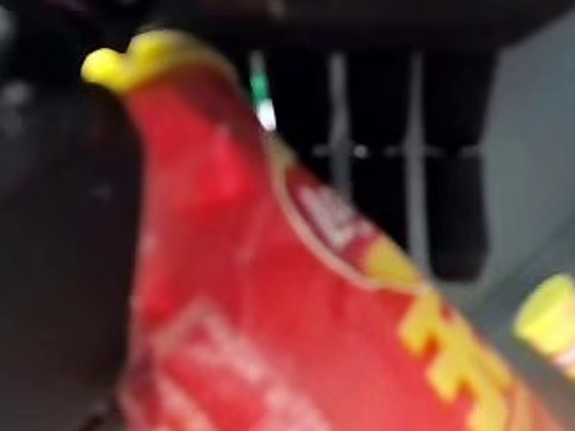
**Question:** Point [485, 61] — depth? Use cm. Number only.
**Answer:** 9.6

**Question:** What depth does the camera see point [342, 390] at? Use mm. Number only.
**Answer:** 77

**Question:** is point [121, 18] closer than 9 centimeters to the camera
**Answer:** yep

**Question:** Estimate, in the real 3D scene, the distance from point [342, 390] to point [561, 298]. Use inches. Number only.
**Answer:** 14.0

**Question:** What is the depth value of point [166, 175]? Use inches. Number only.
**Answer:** 3.0

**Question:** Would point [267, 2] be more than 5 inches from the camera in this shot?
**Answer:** nope

